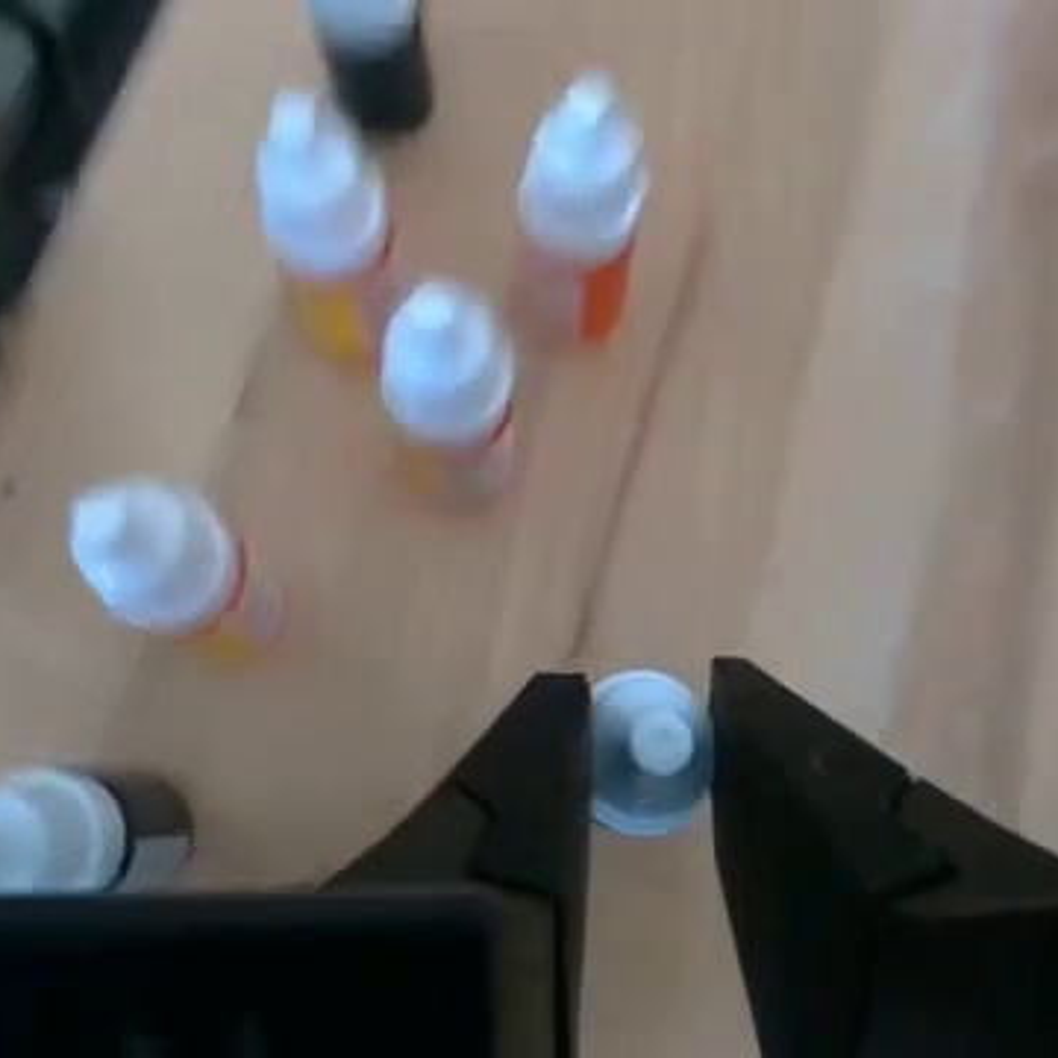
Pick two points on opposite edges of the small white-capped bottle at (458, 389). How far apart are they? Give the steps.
Actual size ≈ 1.8 cm
Edge pixels: (383, 387), (512, 391)
Apparent size = √((512 - 383)² + (391 - 387)²) = 129 px
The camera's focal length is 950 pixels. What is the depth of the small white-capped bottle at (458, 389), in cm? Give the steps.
Depth = focal length × actual size / apparent size = 950 × 1.8 / 129 = 13.3 cm
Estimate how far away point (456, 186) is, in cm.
17.5
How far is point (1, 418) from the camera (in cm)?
16.2
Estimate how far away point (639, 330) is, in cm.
16.8
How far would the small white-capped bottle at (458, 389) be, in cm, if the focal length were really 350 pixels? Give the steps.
Depth = focal length × actual size / apparent size = 350 × 1.8 / 129 = 4.9 cm
